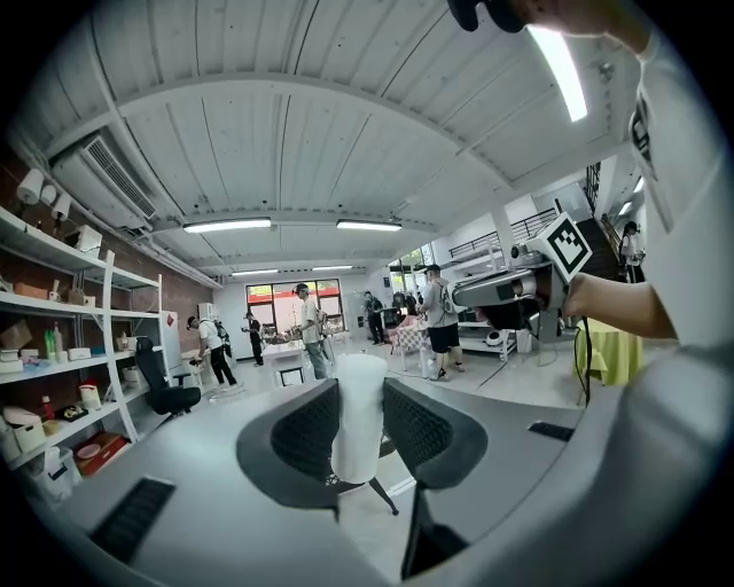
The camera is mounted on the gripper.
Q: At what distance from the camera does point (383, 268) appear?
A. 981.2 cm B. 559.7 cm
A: B
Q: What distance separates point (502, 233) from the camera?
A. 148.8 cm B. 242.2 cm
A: B
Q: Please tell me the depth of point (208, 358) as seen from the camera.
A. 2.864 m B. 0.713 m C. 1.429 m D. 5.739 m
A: A
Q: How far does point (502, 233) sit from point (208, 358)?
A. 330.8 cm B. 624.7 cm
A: B
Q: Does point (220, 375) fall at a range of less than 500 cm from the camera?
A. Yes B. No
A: A
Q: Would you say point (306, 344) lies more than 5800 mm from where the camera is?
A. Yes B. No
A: B
